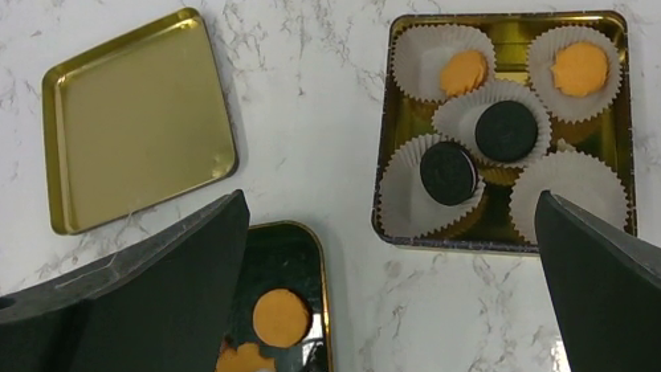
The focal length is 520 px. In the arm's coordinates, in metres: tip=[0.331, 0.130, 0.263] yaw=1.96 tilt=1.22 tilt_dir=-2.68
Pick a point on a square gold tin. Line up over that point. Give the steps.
Square gold tin: at (621, 135)
Going straight down, the gripper lands at: (462, 277)
Gap right in the image: about 0.118 m
Gap up in the image: about 0.089 m
Image right, in the arm's axes = (cos(yaw), sin(yaw)) = (cos(1.96), sin(1.96)) = (-0.379, 0.925)
Image up, in the arm's axes = (-sin(yaw), cos(yaw)) = (-0.925, -0.379)
Move = gap right * image right + gap up * image up = 0.118 * (-0.379, 0.925) + 0.089 * (-0.925, -0.379) = (-0.127, 0.075) m
Goal = tip + move = (0.331, 0.130) + (-0.127, 0.075) = (0.204, 0.205) m
Distance to move = sqrt((-0.127)^2 + 0.075^2) = 0.147 m
Lined up already (within 0.02 m)? 0.147 >= 0.02, so no
